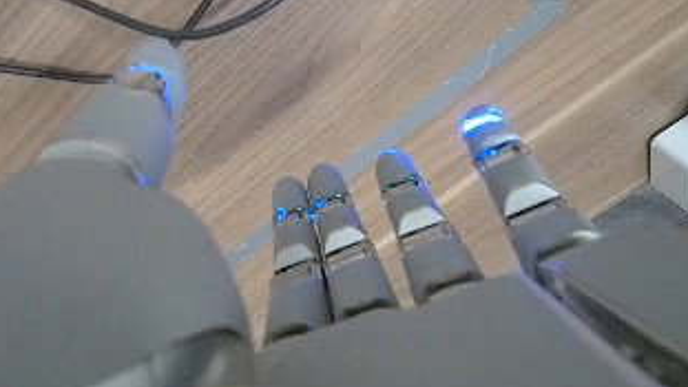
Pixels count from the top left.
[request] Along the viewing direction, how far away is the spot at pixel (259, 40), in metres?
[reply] About 0.278 m
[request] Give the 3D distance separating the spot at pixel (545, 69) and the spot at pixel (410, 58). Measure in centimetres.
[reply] About 11.7 cm
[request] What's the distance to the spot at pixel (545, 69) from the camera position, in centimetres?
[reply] About 39.4 cm
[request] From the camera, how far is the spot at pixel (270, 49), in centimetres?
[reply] About 28.5 cm
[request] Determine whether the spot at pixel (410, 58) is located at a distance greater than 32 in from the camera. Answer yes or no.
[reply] No
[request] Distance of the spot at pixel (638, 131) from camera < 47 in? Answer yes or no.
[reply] Yes
